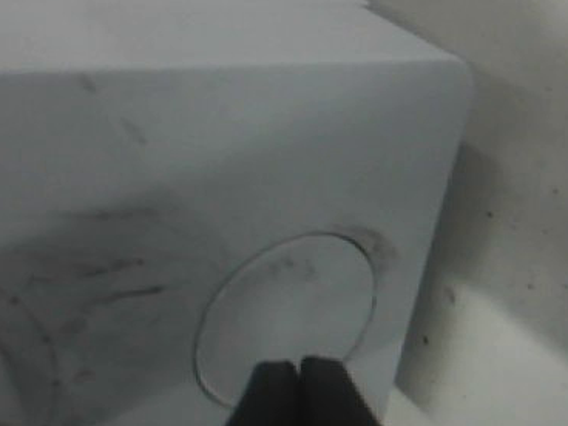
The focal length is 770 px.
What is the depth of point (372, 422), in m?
0.097
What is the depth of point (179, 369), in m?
0.121
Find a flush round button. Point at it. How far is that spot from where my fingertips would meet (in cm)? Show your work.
Where the fingertips would meet: at (293, 417), depth ≈ 12.0 cm
Flush round button: at (298, 301), depth ≈ 12.8 cm
Ahead = object depth − fingertip depth = 12.8 − 12.0 = 0.8 cm
Right of the fingertips ≈ 0.1 cm
Down from the fingertips ≈ -1.7 cm
Total distance = √(ahead² + right² + down²) = √(0.8² + 0.1² + (-1.7)²) = 1.9 cm
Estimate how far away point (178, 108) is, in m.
0.099
